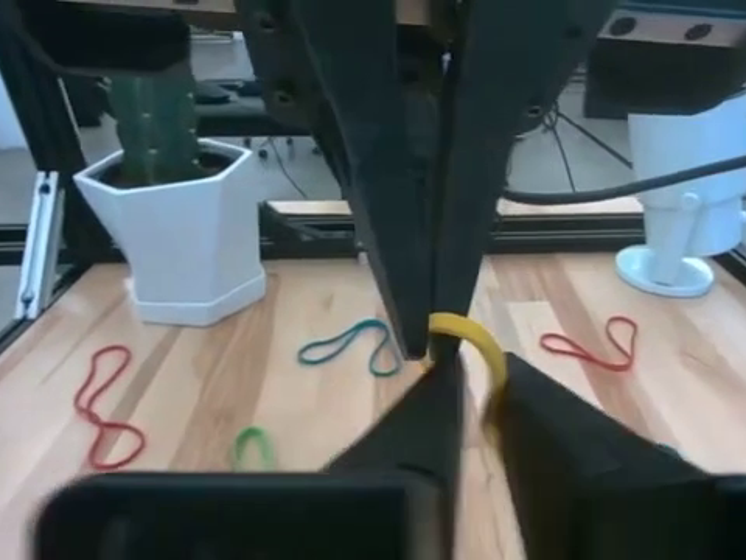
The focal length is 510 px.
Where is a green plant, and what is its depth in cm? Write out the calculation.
Position in the image: (151, 98)
Endpoints: (117, 129), (197, 119)
Size in pixels = sqrt((197 - 117)^2 + (129 - 119)^2) = 81 px
True size: about 6.4 cm
Distance from the camera = focal length * true size / size in pixels = 510 * 6.4 / 81 = 40.3 cm
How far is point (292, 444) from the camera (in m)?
0.352
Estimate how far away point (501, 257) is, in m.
0.597
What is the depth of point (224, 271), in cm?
45.8
